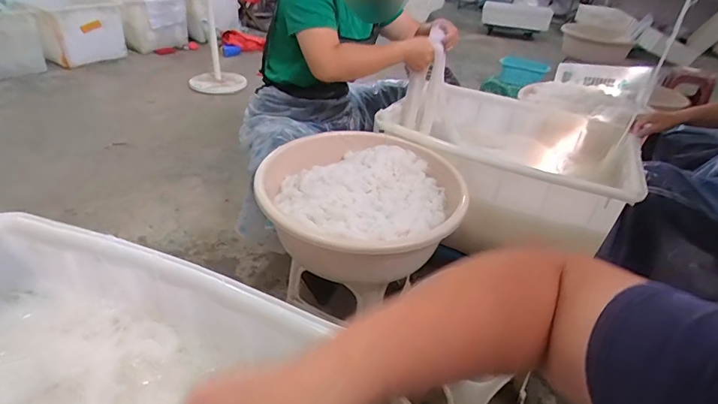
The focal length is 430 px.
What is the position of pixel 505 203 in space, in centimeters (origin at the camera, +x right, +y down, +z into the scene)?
(36.7, 0.5, 106.9)

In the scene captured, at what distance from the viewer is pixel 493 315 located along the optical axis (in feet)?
0.991

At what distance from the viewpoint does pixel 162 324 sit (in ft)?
2.230

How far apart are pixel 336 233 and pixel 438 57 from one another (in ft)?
1.919

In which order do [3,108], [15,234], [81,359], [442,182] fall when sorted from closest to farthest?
1. [81,359]
2. [15,234]
3. [442,182]
4. [3,108]

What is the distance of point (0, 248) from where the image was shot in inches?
27.42

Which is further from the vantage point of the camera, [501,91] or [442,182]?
[501,91]

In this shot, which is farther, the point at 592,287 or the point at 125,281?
the point at 125,281

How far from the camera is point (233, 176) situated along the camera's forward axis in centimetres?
175.7

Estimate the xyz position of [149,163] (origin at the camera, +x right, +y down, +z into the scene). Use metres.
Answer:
(-0.873, -0.161, 1.768)

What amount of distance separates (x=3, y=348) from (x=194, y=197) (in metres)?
0.964

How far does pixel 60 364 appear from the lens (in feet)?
2.023

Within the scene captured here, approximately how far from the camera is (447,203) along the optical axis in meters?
1.014

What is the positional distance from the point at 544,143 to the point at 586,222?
1.369 ft

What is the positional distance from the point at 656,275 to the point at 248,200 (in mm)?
1113

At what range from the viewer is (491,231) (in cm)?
114.4

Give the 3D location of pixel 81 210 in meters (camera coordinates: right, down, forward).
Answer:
(-0.910, 0.028, 1.394)

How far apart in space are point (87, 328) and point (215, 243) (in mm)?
671

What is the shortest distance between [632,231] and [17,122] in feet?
7.648

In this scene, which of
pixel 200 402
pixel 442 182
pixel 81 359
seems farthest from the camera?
pixel 442 182

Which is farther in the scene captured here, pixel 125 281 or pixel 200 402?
pixel 125 281

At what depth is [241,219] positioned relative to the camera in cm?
106.3

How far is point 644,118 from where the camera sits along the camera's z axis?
118.7 cm
